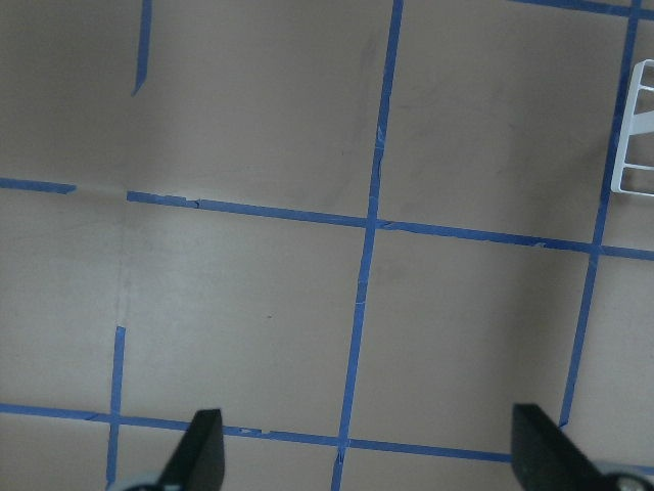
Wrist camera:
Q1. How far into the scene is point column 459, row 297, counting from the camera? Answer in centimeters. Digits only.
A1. 50.3

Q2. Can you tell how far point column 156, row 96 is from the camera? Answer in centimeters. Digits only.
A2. 47.3

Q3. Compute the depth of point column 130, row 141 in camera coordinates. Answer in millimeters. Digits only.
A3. 478

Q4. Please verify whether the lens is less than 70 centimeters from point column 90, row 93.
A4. yes

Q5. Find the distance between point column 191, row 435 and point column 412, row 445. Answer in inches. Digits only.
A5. 17.6

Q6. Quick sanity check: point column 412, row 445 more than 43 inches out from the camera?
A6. no

